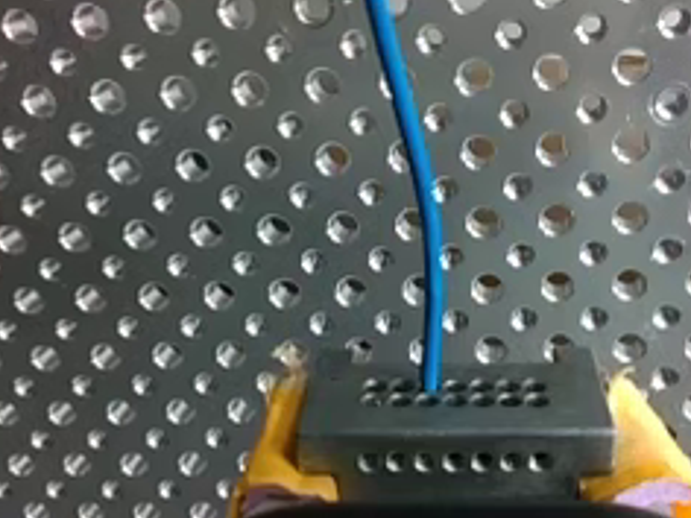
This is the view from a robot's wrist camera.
How far is point (572,419) from where the picture was taken, in inches? Answer: 4.5 in.
Say whether point (519,182) is located less than 20 in from the camera that shot this. Answer: Yes.
Tell me how far into the scene point (566,390) sits, measured from the camera. In inches, please. Answer: 4.7 in.
